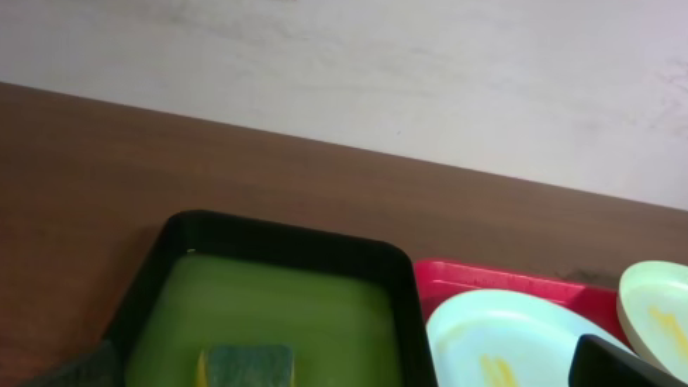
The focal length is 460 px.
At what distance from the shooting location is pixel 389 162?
2.054 ft

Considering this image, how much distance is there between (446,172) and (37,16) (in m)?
0.546

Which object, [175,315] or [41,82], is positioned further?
[41,82]

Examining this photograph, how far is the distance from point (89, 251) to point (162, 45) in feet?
1.029

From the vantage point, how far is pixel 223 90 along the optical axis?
0.598 m

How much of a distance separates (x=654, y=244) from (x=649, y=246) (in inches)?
0.77

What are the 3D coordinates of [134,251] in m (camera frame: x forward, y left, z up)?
(0.362, 0.166, -0.046)

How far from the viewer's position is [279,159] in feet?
1.843

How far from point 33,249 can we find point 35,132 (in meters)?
0.206

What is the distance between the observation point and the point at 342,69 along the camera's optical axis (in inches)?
23.24

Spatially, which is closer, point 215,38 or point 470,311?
point 470,311

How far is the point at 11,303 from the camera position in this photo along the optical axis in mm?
294

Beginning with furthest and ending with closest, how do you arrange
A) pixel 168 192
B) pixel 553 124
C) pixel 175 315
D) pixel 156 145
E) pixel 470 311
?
1. pixel 553 124
2. pixel 156 145
3. pixel 168 192
4. pixel 470 311
5. pixel 175 315

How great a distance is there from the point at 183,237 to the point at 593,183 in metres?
0.609

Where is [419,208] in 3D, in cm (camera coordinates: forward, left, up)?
(52.9, -8.8, -1.8)

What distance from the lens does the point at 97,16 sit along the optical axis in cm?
54.5

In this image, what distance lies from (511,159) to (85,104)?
57.9cm

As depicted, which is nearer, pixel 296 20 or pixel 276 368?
pixel 276 368

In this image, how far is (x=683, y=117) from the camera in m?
0.640

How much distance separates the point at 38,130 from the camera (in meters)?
0.495

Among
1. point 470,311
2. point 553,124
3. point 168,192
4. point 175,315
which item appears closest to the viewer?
point 175,315

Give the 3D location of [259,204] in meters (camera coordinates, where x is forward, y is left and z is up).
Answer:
(0.463, 0.085, -0.011)

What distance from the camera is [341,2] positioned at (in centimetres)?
54.9
